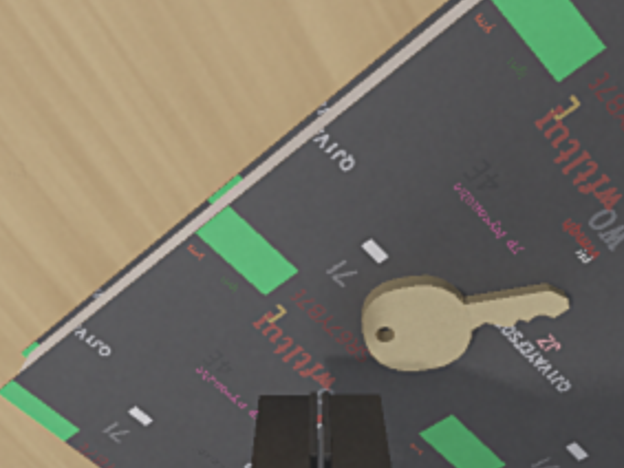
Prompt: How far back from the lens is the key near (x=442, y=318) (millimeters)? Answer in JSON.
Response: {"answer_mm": 143}

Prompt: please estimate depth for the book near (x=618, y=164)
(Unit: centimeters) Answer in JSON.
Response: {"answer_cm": 12.7}

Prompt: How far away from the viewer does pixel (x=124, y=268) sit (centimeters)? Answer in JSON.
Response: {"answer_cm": 16.1}

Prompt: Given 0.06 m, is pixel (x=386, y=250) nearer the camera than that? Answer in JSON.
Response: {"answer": false}

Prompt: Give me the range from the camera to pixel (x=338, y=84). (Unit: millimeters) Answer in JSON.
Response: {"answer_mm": 136}

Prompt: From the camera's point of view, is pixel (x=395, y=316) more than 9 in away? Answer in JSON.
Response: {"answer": false}

